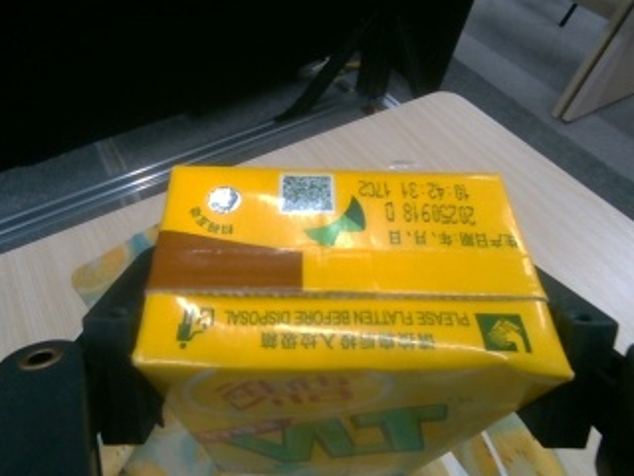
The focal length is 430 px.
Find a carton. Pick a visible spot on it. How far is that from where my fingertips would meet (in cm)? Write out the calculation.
Where the fingertips would meet: pixel (318, 262), depth: about 11.2 cm
Carton: pixel (347, 338), depth: about 6.4 cm
Ahead = object depth - fingertip depth = 6.4 - 11.2 = -4.8 cm
Right of the fingertips: about 0.1 cm
Down from the fingertips: about 0.8 cm
Total distance = sqrt(ahead^2 + right^2 + down^2) = sqrt((-4.8)^2 + 0.1^2 + 0.8^2) = 4.9 cm
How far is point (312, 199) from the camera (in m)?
0.078
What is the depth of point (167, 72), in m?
1.046
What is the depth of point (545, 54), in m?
1.795
